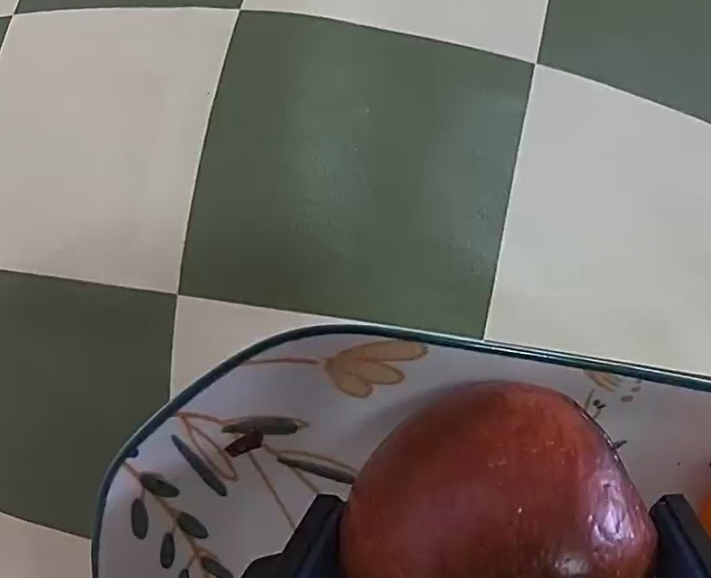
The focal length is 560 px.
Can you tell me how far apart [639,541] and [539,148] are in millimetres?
98

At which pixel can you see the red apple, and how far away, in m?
[496, 543], 0.077 m

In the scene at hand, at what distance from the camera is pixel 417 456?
0.297ft

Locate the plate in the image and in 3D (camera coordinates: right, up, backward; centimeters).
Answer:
(205, 457), at (-3.6, -3.7, -12.0)

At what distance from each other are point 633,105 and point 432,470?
11.2 centimetres

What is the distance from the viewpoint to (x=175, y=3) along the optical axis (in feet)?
0.433

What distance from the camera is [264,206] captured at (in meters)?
0.135

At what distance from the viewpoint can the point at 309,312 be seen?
5.37 inches

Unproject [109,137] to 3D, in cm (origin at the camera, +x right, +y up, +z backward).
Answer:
(-6.8, 4.1, -13.5)

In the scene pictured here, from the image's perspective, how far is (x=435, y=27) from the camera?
13.2 cm

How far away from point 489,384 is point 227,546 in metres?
0.081

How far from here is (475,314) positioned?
136 millimetres

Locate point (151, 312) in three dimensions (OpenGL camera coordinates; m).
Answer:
(-0.054, -0.005, -0.137)

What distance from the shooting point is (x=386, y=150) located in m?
0.134

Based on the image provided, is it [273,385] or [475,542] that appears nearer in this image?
[475,542]

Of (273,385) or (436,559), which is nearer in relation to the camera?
(436,559)

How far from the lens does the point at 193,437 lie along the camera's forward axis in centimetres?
11.5

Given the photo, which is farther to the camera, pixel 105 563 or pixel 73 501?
pixel 73 501

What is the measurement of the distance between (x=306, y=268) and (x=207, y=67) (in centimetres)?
6.0
